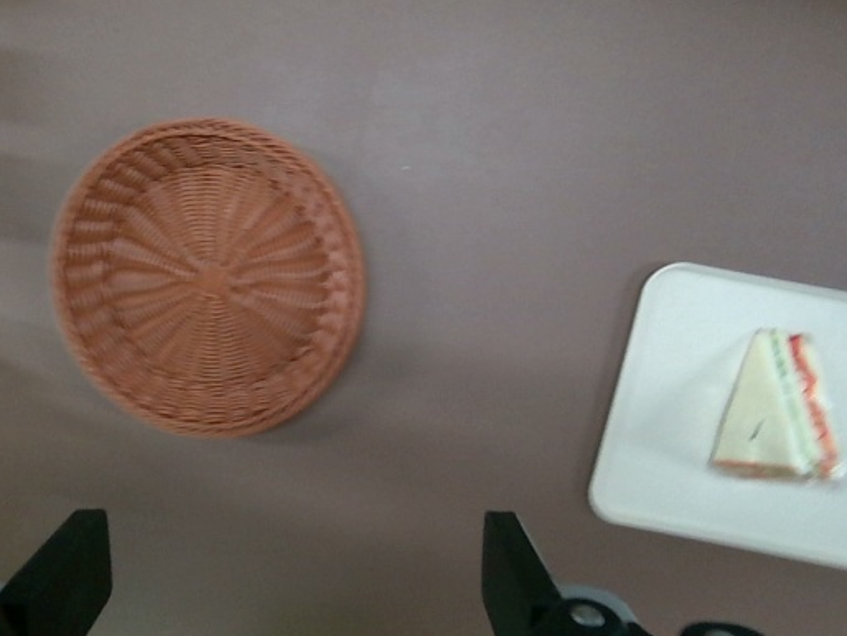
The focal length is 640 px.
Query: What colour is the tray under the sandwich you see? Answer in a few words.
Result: White
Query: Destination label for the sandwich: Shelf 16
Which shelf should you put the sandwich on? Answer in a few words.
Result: Shelf 16
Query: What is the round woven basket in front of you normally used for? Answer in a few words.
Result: Holding food or small items
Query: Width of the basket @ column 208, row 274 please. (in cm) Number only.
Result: 29.0
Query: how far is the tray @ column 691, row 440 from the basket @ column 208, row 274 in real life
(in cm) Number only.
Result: 50.3
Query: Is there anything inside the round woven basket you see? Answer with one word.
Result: No
